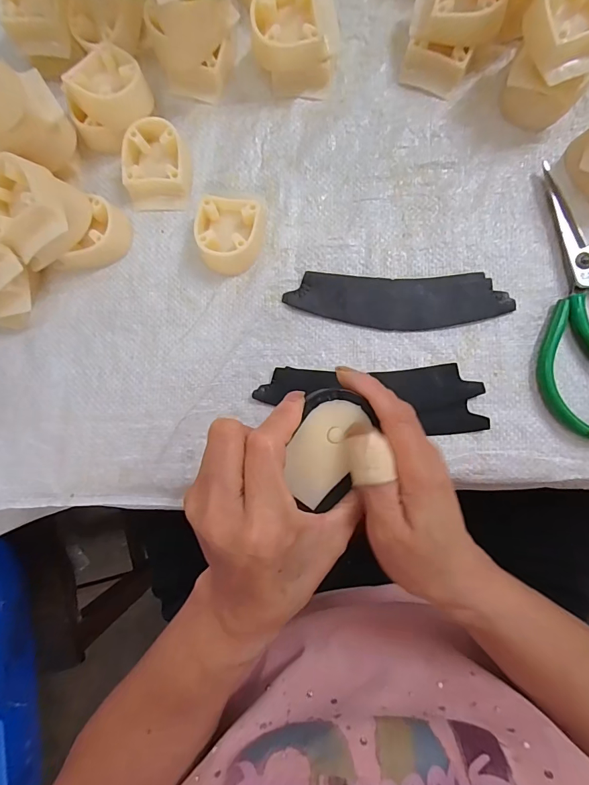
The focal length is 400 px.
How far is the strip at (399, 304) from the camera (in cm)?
28.9
